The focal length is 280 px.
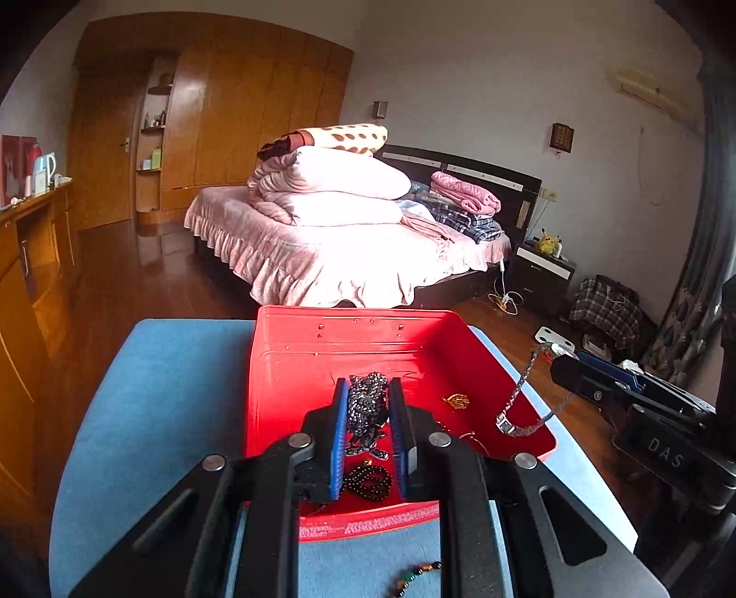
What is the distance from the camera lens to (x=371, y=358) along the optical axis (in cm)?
35.8

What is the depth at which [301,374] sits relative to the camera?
31.2cm

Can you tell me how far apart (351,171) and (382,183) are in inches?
7.87

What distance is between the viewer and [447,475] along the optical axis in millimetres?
62

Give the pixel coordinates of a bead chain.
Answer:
(366, 405)

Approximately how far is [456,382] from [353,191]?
38.97 inches

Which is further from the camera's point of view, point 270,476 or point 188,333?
point 188,333

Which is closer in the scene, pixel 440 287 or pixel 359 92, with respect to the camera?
pixel 440 287

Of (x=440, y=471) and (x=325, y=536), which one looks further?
(x=325, y=536)

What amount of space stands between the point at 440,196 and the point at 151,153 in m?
3.000

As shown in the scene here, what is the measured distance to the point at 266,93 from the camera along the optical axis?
239.5 centimetres

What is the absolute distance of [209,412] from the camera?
23.5cm

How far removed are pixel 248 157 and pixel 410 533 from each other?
11.600 feet

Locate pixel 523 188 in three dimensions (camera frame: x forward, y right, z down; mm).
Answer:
(1990, 1335, -1068)

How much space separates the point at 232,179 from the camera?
107.46 inches

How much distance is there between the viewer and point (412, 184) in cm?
245.7

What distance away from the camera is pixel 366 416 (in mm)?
113

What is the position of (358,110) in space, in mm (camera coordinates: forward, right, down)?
(2970, -120, -2616)
